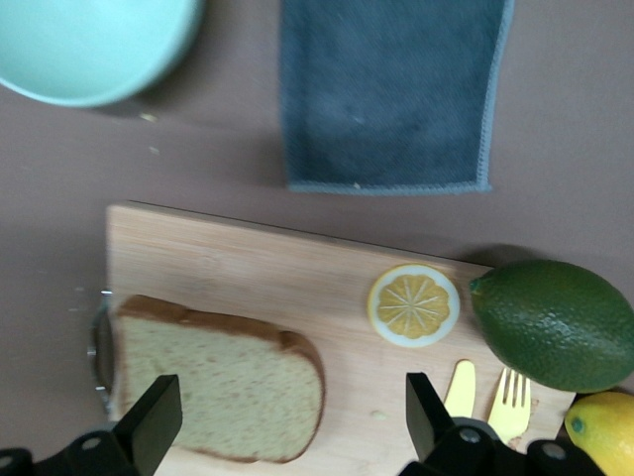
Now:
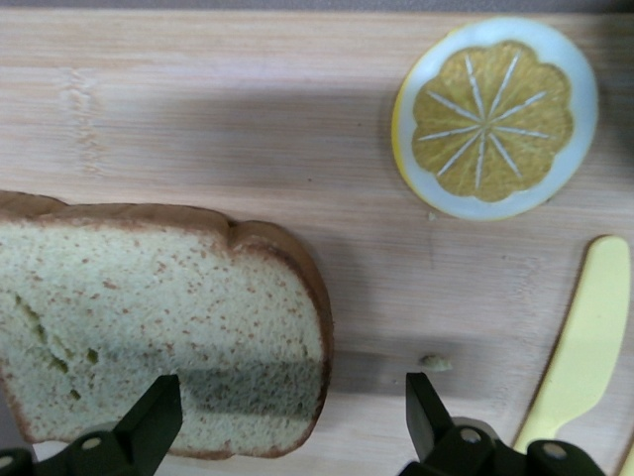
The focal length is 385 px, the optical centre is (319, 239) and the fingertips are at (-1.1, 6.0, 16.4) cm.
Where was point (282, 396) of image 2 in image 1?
[294, 427]
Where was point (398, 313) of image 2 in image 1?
[361, 386]
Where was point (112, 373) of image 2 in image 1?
[196, 406]
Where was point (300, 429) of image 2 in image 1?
[301, 447]
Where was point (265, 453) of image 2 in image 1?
[277, 460]
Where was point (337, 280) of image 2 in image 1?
[331, 366]
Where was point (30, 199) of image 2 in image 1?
[169, 307]
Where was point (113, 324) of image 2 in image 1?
[206, 380]
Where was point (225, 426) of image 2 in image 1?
[257, 442]
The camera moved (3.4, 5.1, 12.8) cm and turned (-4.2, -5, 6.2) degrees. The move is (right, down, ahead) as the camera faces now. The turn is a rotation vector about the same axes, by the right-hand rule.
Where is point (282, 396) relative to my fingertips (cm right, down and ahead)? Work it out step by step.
Same point in image 1: (294, 427)
Lens distortion: small
Without the rotation = (294, 427) rotated by (4.2, 5, -6.2) degrees = (346, 393)
Disparity in x = 346 - 282 = 64 px
Pixels from centre = 346 - 319 = 27 px
Depth = (focal length · move right - pixels from centre · move ahead) / disparity = (385 · 3.4 - 27 · 12.8) / 64 = (1309 - 345.6) / 64 = 963.4 / 64 = 15.1 cm
Right of the camera = (x - centre x) · depth / focal length = (282 - 319) · 15.1 / 385 = -1.5 cm
Down from the camera = (y - centre y) · depth / focal length = (396 - 239) · 15.1 / 385 = 6.2 cm
Offset = (right, down, depth) - fingertips = (-1.5, 6.2, 15.1) - (-1.1, 6.0, 16.4) = (-0.4, 0.2, -1.3) cm
Between the fingers? yes
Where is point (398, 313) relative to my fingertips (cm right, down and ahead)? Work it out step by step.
Same point in image 1: (361, 386)
Lens distortion: small
Without the rotation = (361, 386) rotated by (4.2, 5, -6.2) degrees = (408, 349)
Disparity in y = 349 - 313 = 36 px
Pixels from centre = 349 - 239 = 110 px
Depth = (focal length · move down - pixels from centre · move ahead) / disparity = (385 · 5.1 - 110 · 12.8) / 36 = (1963.5 - 1408) / 36 = 555.5 / 36 = 15.4 cm
Right of the camera = (x - centre x) · depth / focal length = (398 - 319) · 15.4 / 385 = 3.2 cm
Down from the camera = (y - centre y) · depth / focal length = (313 - 239) · 15.4 / 385 = 3.0 cm
Offset = (right, down, depth) - fingertips = (3.2, 3.0, 15.4) - (-1.1, 6.0, 16.4) = (4.3, -3.0, -1.0) cm
Between the fingers? no
